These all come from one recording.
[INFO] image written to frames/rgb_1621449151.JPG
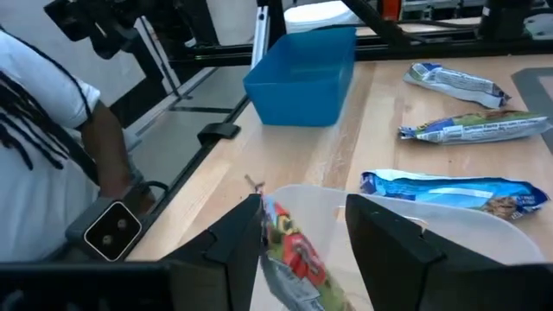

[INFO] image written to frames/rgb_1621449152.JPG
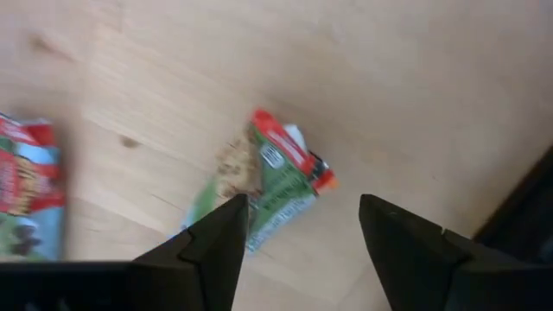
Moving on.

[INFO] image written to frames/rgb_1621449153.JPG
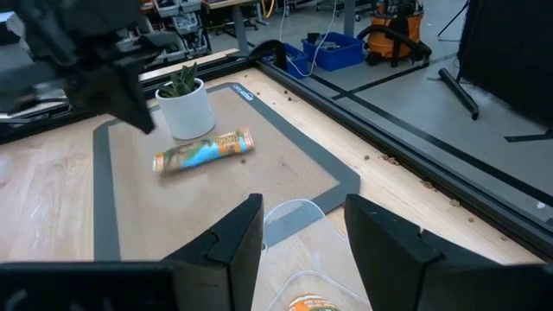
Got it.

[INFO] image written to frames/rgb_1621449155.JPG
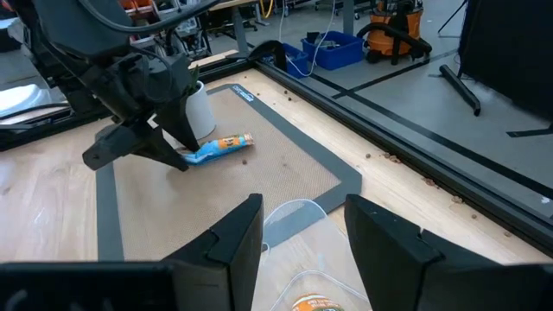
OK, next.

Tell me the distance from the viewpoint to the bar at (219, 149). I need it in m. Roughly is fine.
That's 0.39 m.

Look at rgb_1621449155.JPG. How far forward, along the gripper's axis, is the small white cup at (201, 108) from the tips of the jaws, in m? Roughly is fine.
Approximately 0.34 m.

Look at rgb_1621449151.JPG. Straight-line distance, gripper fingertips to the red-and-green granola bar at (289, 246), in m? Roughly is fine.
Something like 0.02 m.

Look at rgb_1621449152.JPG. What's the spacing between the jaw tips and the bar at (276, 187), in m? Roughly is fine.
The gap is 0.02 m.

